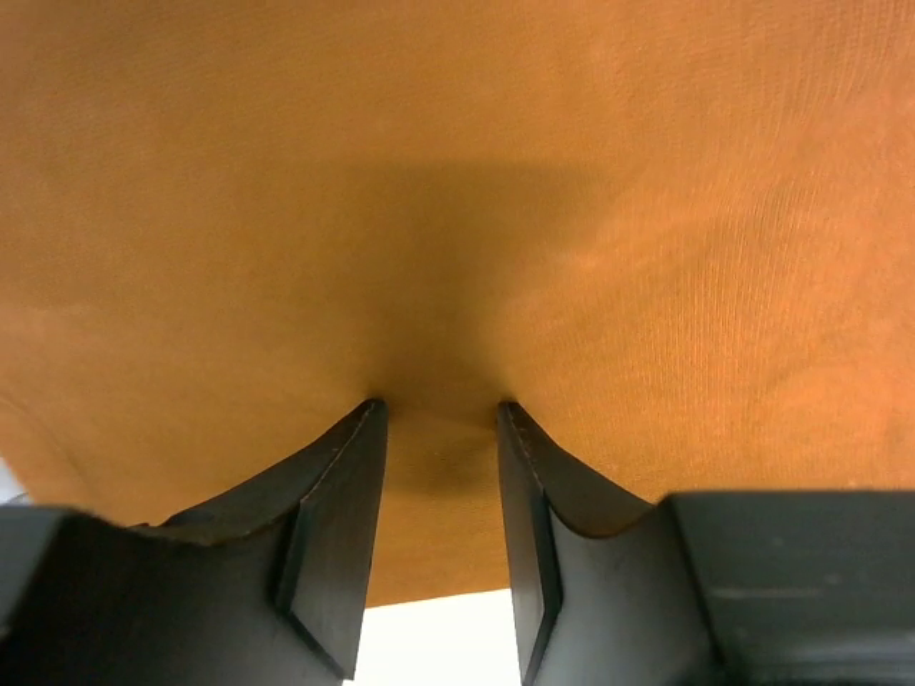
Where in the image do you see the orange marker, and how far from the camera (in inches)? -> not in the image
